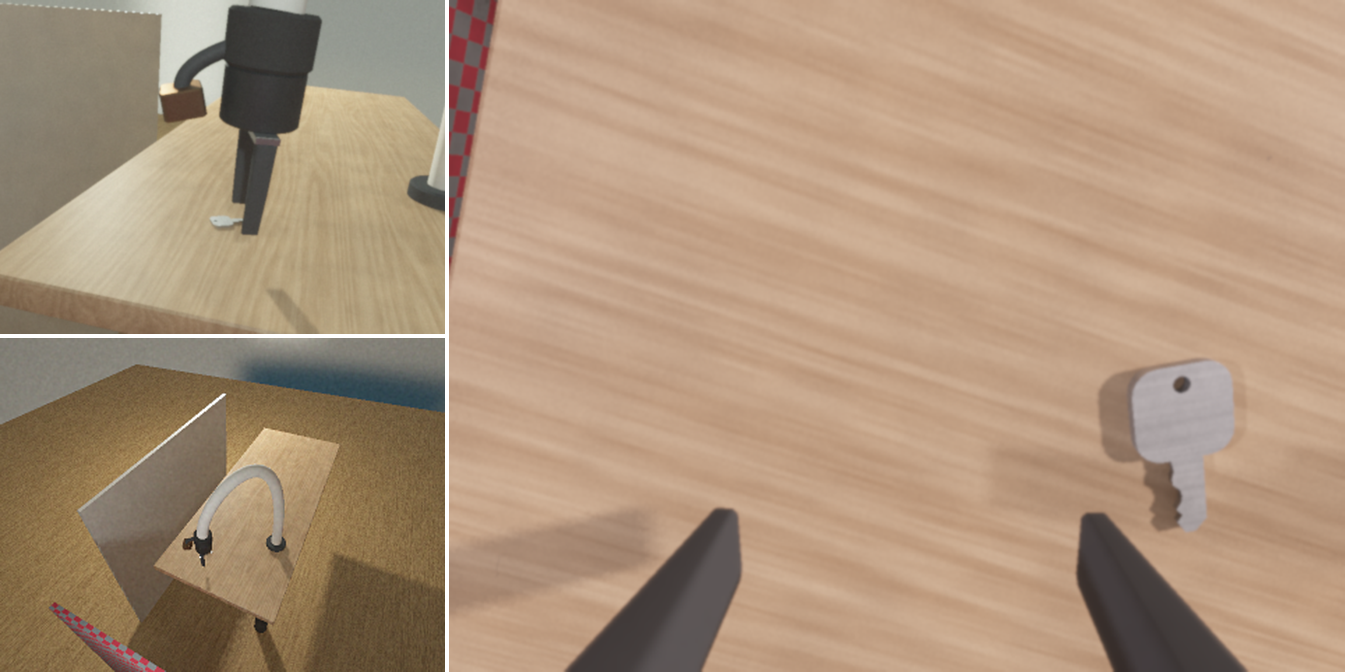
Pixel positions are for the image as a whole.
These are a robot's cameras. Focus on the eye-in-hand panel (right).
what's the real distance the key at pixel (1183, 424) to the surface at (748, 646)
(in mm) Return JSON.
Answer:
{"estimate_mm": 116}
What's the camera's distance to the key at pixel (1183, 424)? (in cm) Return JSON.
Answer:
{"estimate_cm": 13.5}
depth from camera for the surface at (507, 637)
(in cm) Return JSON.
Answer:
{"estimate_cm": 14.6}
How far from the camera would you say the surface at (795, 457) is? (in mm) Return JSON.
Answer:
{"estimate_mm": 138}
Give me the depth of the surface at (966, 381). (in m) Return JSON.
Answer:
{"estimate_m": 0.135}
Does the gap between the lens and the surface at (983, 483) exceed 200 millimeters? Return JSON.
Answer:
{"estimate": false}
